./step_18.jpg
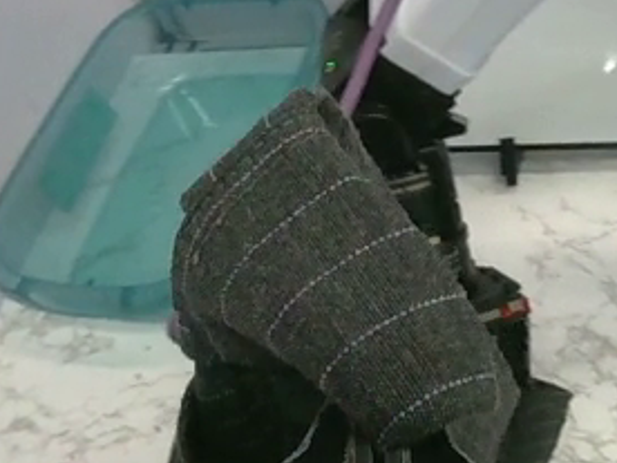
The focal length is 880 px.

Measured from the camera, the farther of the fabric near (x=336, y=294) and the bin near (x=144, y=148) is the bin.
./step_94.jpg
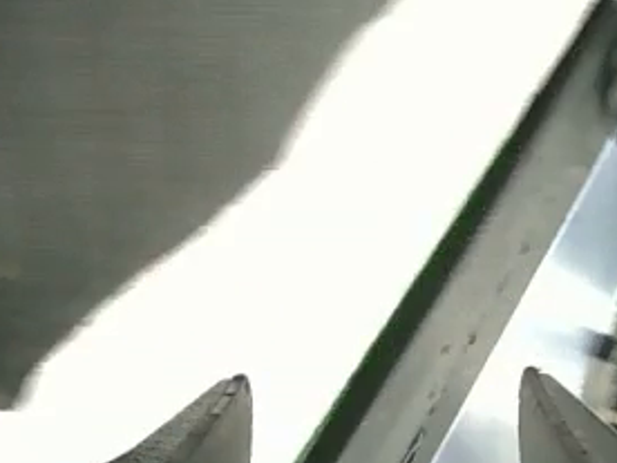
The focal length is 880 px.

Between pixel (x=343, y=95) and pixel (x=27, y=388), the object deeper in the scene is pixel (x=343, y=95).
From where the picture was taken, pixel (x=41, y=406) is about seventeen centimetres away.
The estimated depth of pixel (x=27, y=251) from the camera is fifteen centimetres.
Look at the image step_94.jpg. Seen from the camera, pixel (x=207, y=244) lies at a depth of twenty centimetres.
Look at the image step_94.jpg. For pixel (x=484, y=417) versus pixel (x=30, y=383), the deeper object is pixel (x=484, y=417).
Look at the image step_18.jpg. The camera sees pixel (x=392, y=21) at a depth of forty-two centimetres.
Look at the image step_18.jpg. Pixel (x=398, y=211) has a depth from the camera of twelve centimetres.
